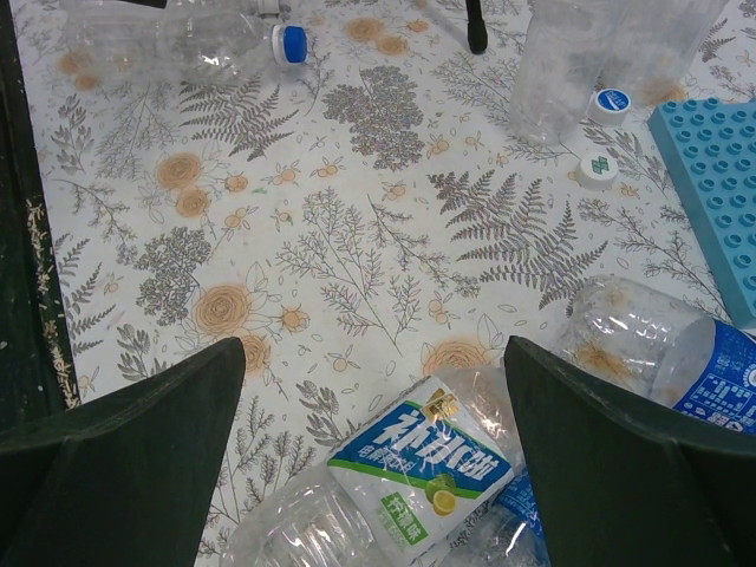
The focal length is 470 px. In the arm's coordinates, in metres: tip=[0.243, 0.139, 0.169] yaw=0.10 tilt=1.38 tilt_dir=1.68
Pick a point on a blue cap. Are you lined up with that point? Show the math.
Blue cap: pixel (295, 38)
Going straight down, the gripper lands at: (386, 419)
Gap right in the picture: about -0.078 m
Gap up in the picture: about 0.336 m
Picture right, in the arm's axes = (cos(yaw), sin(yaw)) = (cos(0.10), sin(0.10)) = (0.995, 0.100)
Picture up, in the arm's axes = (-sin(yaw), cos(yaw)) = (-0.100, 0.995)
Move = gap right * picture right + gap up * picture up = -0.078 * (0.995, 0.100) + 0.336 * (-0.100, 0.995) = (-0.111, 0.327) m
Goal = tip + move = (0.243, 0.139) + (-0.111, 0.327) = (0.132, 0.466) m
Length of the move = sqrt((-0.111)^2 + 0.327^2) = 0.345 m
Lined up (within 0.02 m)? 0.345 >= 0.02, so no
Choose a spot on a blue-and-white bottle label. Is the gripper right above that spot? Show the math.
Blue-and-white bottle label: pixel (723, 396)
Going straight down, the gripper lands at: (386, 419)
Gap right in the picture: about 0.171 m
Gap up in the picture: about 0.010 m
Picture right, in the arm's axes = (cos(yaw), sin(yaw)) = (cos(0.10), sin(0.10)) = (0.995, 0.100)
Picture up, in the arm's axes = (-sin(yaw), cos(yaw)) = (-0.100, 0.995)
Move = gap right * picture right + gap up * picture up = 0.171 * (0.995, 0.100) + 0.010 * (-0.100, 0.995) = (0.169, 0.027) m
Goal = tip + move = (0.243, 0.139) + (0.169, 0.027) = (0.412, 0.166) m
Length of the move = sqrt(0.169^2 + 0.027^2) = 0.171 m
Lined up (within 0.02 m)? 0.171 >= 0.02, so no
